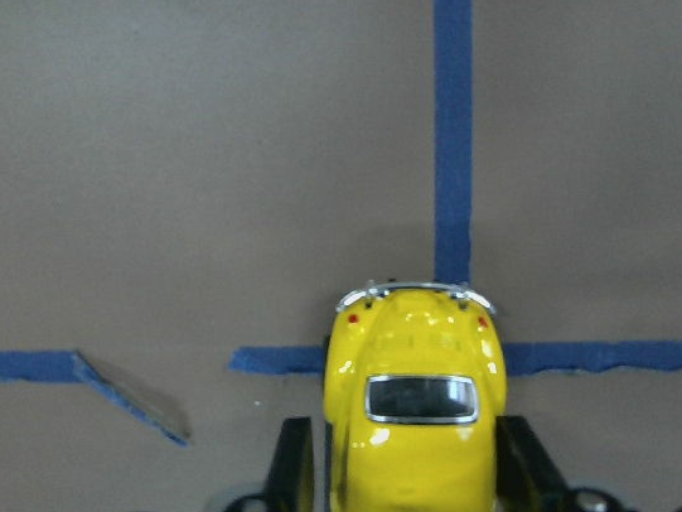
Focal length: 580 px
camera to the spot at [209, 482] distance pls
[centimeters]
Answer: Roughly 18.0 cm from the viewpoint.
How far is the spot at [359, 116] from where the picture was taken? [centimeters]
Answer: It's roughly 15.8 cm from the lens.
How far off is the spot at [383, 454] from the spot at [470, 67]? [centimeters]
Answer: Estimated: 10.2 cm.
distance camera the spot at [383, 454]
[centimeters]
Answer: 13.8 cm.
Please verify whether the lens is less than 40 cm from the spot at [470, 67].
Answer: yes
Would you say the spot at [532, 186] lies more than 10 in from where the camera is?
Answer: no
